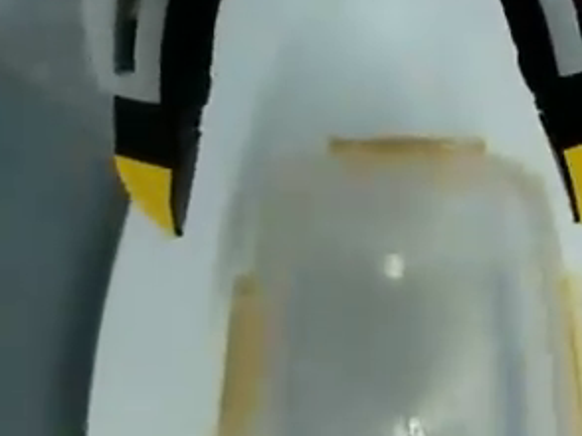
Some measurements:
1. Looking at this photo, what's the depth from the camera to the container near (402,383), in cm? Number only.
17.9
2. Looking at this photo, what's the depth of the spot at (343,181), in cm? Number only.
24.9
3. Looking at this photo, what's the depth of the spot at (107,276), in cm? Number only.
27.5
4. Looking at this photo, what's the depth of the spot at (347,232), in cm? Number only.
23.0
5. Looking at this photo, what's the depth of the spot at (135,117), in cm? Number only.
10.3
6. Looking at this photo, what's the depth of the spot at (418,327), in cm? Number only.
19.2
